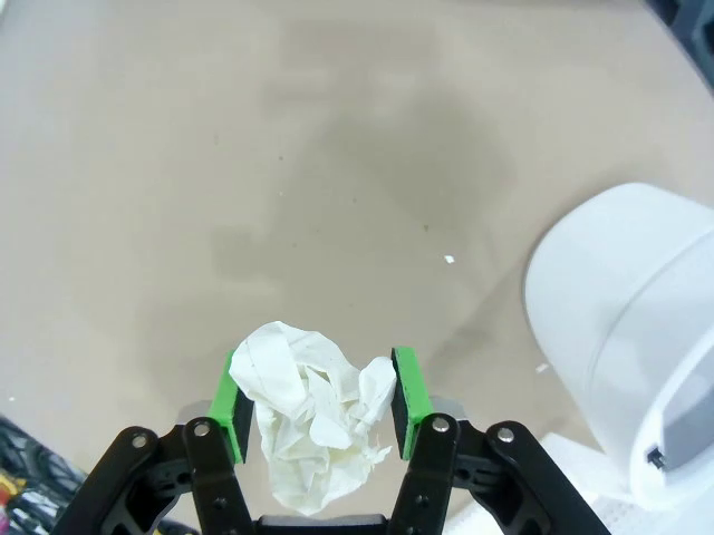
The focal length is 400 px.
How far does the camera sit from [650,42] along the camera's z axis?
0.172 meters

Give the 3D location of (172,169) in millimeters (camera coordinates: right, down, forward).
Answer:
(-105, -61, 207)

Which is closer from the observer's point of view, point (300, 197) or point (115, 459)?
point (115, 459)

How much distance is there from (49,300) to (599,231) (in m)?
0.363

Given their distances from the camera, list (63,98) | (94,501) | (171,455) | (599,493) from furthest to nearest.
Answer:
(599,493), (63,98), (171,455), (94,501)

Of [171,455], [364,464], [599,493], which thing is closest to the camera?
[171,455]

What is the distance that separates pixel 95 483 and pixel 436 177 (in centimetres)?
20.3

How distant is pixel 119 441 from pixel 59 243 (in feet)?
0.666

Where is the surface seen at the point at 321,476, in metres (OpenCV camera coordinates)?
(-0.012, 0.069, 0.127)

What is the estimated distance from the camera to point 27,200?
0.209 meters

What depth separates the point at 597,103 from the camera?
19.2 centimetres

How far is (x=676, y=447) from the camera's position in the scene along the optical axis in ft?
0.545

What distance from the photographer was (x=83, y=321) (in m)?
0.248

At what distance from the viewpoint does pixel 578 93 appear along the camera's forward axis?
190 millimetres

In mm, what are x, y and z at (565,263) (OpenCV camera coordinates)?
(108, -7, 193)

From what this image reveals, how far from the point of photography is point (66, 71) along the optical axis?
0.177 m

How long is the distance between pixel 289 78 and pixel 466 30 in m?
0.096

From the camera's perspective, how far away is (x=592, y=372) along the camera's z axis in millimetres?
157

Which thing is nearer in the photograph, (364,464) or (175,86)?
(364,464)

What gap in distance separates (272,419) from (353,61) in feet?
0.556

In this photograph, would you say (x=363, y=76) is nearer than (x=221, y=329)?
Yes

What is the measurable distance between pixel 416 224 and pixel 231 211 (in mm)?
104

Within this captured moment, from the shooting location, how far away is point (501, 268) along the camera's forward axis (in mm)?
234
